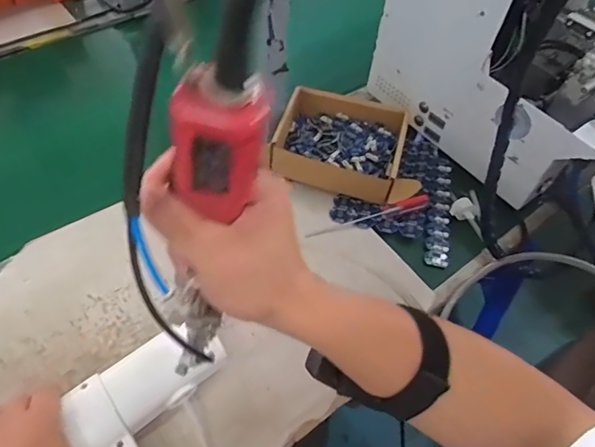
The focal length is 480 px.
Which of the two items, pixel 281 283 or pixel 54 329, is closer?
pixel 281 283

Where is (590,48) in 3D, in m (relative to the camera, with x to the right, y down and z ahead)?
(0.334, -0.199, 0.546)

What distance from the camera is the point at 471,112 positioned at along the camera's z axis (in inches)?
24.22

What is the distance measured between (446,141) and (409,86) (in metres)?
0.094

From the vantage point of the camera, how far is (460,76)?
1.973ft

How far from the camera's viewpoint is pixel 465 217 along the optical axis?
63.0 centimetres

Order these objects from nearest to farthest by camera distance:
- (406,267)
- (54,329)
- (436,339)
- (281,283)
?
(281,283), (436,339), (54,329), (406,267)

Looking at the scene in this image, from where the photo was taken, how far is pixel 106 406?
41.9 cm

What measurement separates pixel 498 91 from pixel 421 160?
14.6cm

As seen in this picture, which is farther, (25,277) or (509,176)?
(509,176)

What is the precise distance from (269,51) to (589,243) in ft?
1.542

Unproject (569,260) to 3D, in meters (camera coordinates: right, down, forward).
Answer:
(0.296, 0.040, 0.522)

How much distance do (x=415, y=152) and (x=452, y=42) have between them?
6.30 inches

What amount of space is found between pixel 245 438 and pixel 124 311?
0.192 m

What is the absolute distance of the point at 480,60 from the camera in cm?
56.7

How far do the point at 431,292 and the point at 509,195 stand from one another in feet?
0.634

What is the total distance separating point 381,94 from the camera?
28.95 inches

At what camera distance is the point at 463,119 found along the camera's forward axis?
630mm

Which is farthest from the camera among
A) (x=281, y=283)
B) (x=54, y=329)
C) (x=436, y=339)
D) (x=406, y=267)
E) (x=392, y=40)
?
(x=392, y=40)

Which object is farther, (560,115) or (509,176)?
(509,176)

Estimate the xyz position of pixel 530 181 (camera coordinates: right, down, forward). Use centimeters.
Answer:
(29.2, -5.2, 59.9)

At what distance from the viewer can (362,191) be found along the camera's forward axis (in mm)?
621

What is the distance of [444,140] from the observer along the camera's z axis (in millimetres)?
675
